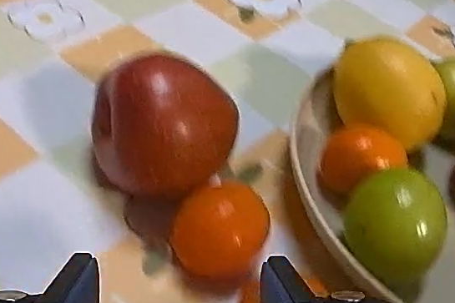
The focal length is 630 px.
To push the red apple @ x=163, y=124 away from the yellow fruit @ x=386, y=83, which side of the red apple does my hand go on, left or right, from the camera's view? right
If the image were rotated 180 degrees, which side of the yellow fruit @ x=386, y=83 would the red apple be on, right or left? right
